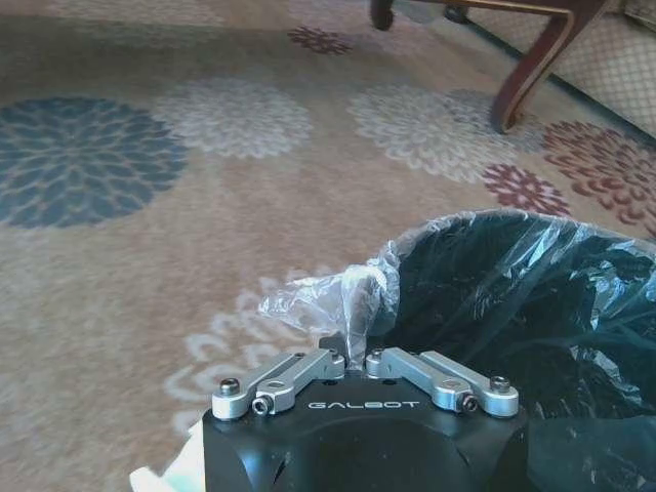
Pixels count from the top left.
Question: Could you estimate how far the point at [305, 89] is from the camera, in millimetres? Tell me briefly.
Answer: In this image, the depth of the point at [305, 89] is roughly 1045 millimetres.

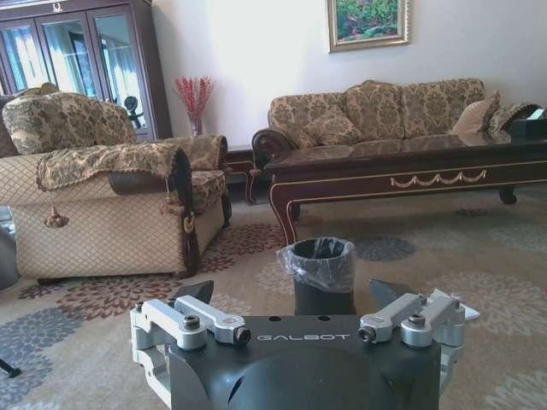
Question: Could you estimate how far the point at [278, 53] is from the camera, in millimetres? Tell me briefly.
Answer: In this image, the depth of the point at [278, 53] is roughly 3516 millimetres.

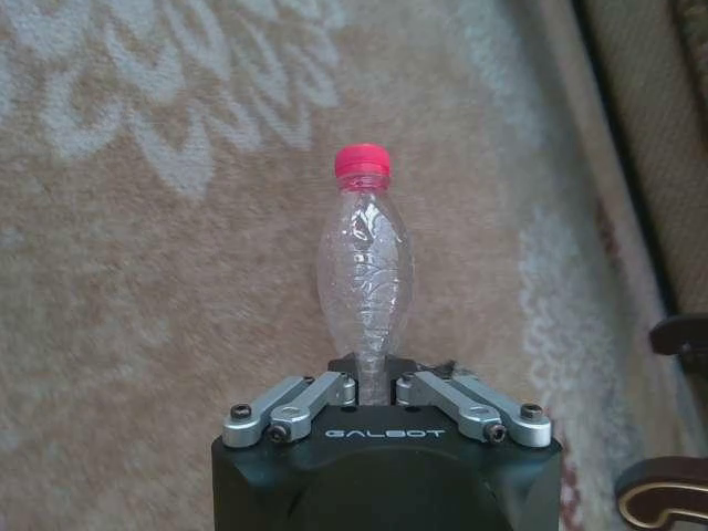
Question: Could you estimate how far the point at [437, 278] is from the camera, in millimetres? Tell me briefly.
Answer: In this image, the depth of the point at [437, 278] is roughly 396 millimetres.

